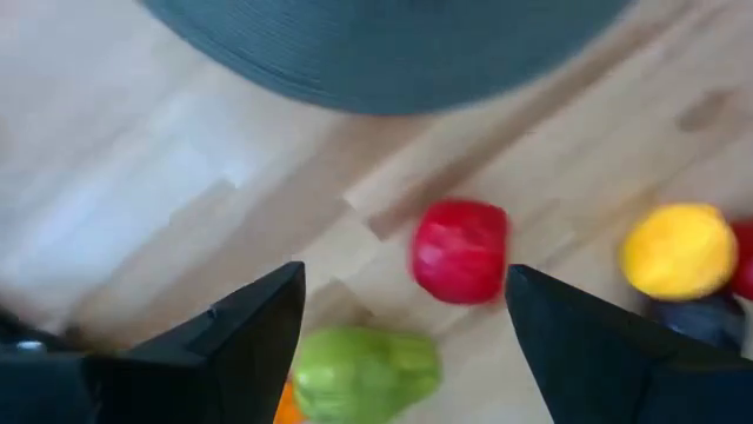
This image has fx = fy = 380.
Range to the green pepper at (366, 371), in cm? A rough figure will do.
Depth: 24 cm.
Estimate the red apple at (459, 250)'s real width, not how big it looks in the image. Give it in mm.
I'd estimate 54 mm.
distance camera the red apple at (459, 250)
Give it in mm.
210 mm or so.
